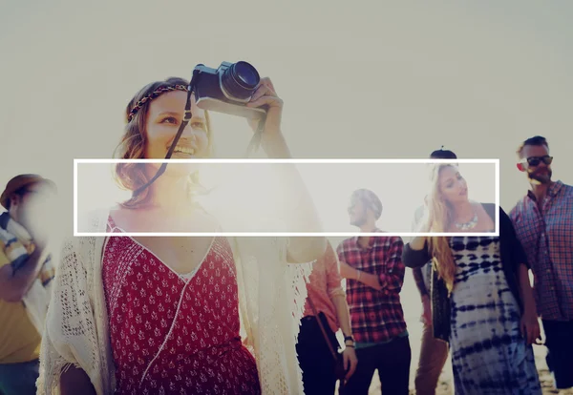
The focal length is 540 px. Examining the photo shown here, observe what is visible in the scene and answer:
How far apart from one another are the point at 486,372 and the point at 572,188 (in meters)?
0.96

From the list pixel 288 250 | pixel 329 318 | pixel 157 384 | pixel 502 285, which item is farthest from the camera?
pixel 329 318

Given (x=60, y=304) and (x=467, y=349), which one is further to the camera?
(x=467, y=349)

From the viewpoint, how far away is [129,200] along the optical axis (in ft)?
3.26

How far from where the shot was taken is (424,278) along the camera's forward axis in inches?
88.2

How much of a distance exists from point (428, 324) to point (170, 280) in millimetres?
1568

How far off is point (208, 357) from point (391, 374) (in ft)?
4.00

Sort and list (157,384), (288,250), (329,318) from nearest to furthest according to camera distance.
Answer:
(157,384)
(288,250)
(329,318)

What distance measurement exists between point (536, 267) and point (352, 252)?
719mm

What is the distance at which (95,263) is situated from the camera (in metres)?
0.86

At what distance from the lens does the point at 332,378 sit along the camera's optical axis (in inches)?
70.4

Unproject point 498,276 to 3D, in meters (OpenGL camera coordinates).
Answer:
(0.63, -0.24, -1.61)

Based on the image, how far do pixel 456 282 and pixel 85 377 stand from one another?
1156mm

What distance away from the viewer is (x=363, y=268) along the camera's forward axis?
2.03 meters

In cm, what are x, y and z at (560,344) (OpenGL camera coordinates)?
(104, -56, -203)

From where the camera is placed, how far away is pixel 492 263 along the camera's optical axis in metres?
1.62

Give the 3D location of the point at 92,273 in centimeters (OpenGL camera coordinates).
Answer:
(-31, -12, -86)

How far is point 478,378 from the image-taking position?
5.17ft

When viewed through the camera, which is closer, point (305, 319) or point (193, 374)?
point (193, 374)

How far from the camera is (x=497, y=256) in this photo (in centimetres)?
164

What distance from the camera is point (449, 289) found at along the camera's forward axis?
1.67 metres

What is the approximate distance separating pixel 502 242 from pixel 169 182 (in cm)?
112

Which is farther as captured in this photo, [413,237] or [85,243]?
[413,237]
